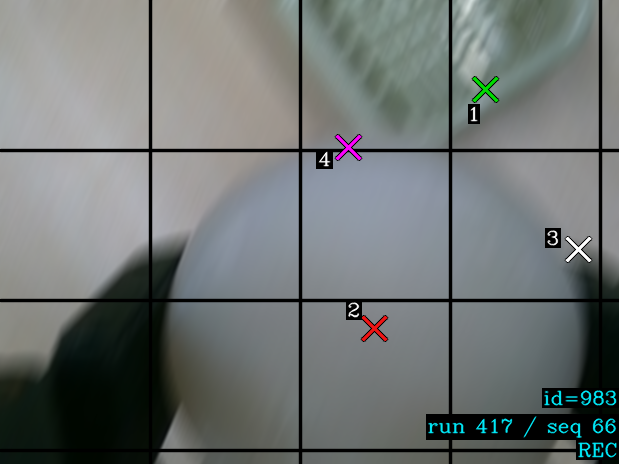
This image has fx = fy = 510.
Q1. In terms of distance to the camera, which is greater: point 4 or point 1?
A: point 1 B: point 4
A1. A

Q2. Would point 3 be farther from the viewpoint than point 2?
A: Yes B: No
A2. A

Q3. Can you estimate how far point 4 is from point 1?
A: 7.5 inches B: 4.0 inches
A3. B

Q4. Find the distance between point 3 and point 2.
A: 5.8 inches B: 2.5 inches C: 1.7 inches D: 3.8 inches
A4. A

